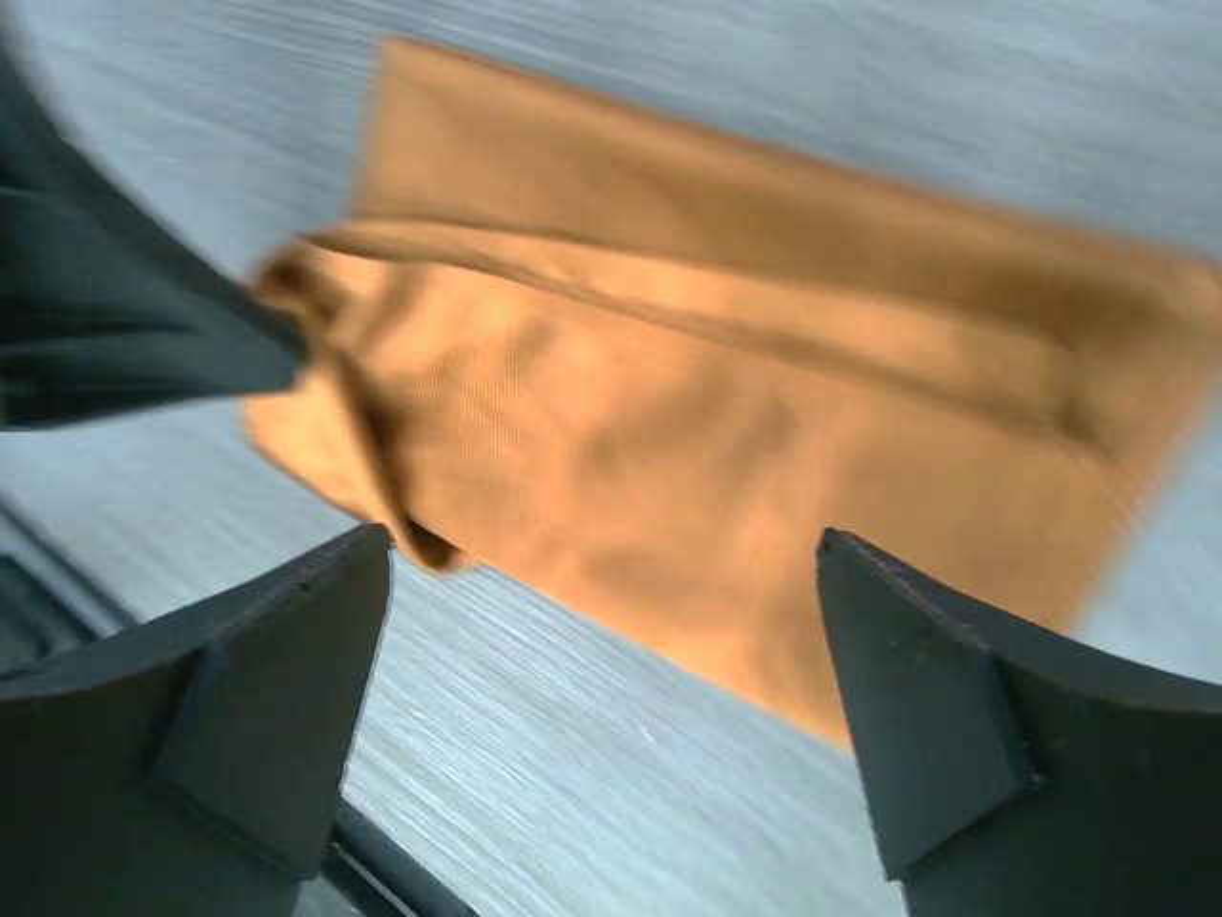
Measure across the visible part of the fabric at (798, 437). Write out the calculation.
True size ≈ 25.1 cm
Edge pixels: (255, 287), (1123, 528)
Size in the image = sqrt((1123 - 255)^2 + (528 - 287)^2) = 901 px
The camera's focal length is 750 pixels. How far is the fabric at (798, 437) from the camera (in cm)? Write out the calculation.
Depth = focal length * true size / size in the image = 750 * 25.1 / 901 = 20.9 cm
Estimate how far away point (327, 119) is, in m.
0.26
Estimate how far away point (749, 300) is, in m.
0.20
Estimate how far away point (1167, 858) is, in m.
0.06
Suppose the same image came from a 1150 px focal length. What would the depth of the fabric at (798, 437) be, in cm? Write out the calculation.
Depth = focal length * true size / size in the image = 1150 * 25.1 / 901 = 32.0 cm
